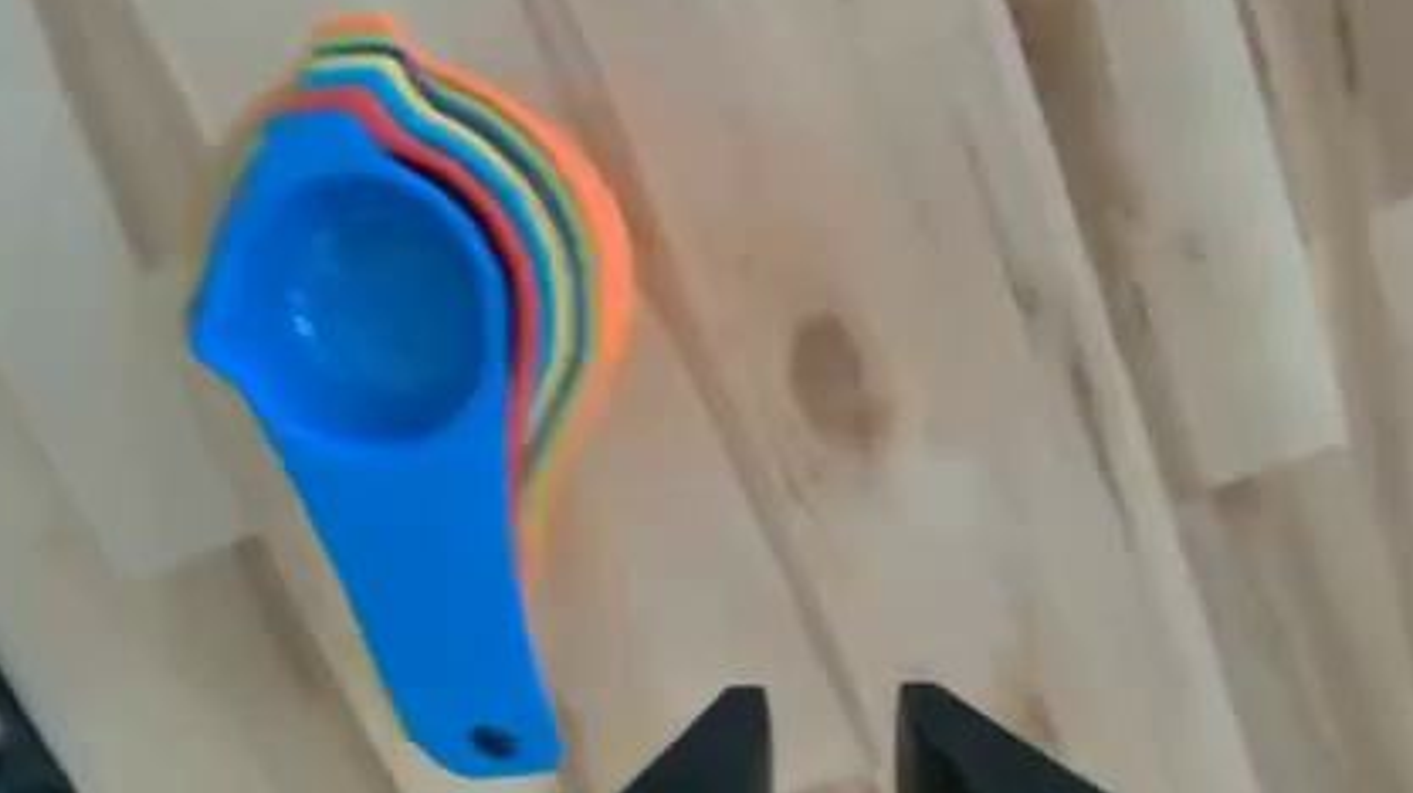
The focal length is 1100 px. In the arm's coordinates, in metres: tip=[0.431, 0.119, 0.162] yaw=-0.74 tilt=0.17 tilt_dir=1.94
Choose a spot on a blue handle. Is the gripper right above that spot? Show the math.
Blue handle: pixel (354, 333)
Going straight down, the gripper lands at: (892, 429)
Gap right in the image ≈ -0.099 m
Gap up in the image ≈ 0.028 m
Image right, in the arm's axes = (cos(yaw), sin(yaw)) = (cos(-0.74), sin(-0.74)) = (0.738, -0.674)
Image up, in the arm's axes = (-sin(yaw), cos(yaw)) = (0.674, 0.738)
Move = gap right × image right + gap up × image up = -0.099 × (0.738, -0.674) + 0.028 × (0.674, 0.738) = (-0.054, 0.087) m
New position = tip + move = (0.431, 0.119) + (-0.054, 0.087) = (0.377, 0.206) m
Distance to move = √((-0.054)² + 0.087²) = 0.102 m
Lined up (within 0.02 m)? 0.102 ≥ 0.02, so no
